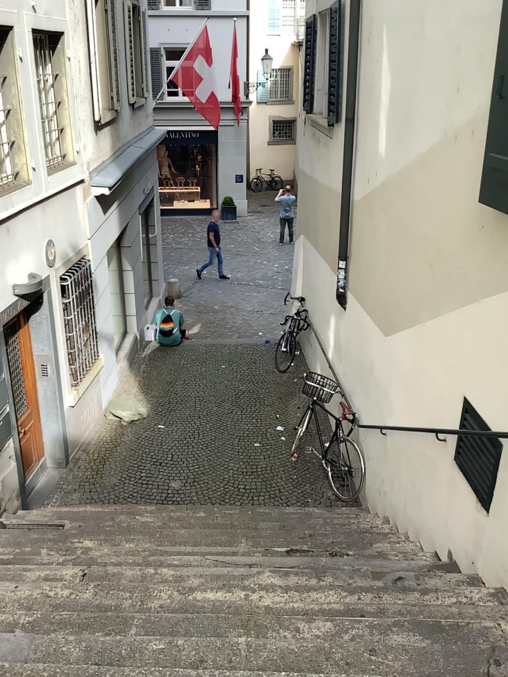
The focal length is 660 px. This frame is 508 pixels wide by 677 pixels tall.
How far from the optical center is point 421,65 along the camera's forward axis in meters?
4.20

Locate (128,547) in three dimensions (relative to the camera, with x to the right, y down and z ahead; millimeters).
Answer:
(-866, 1447, 4550)

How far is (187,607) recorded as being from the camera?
312cm

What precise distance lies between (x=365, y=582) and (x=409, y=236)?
2.39 m

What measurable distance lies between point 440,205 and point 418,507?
7.07 ft

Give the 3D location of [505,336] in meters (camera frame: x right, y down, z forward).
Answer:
(1.35, -0.01, 3.58)

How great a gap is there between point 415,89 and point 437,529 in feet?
9.58

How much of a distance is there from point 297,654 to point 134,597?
113 centimetres

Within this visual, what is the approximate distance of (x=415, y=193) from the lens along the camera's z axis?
15.0 feet

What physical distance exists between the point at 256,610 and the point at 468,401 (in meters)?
1.80

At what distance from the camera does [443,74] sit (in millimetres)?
4055

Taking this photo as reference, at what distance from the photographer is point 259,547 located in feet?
15.1

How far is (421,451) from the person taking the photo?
187 inches

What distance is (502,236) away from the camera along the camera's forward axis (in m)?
3.58

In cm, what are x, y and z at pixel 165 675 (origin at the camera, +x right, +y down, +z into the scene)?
(-30, 116, 226)

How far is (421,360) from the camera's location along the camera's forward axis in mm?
4723

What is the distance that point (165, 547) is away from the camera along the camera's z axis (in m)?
4.58
